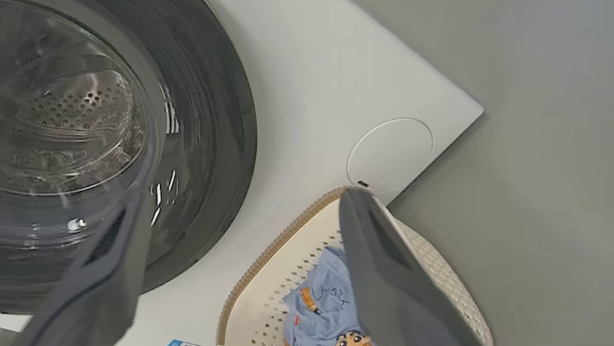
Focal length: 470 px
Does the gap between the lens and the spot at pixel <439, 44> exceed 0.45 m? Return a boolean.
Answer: true
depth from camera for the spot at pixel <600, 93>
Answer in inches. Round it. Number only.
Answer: 20
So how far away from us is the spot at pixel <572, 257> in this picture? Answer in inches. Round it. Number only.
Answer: 19
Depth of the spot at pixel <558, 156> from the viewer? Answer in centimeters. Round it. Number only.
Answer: 52
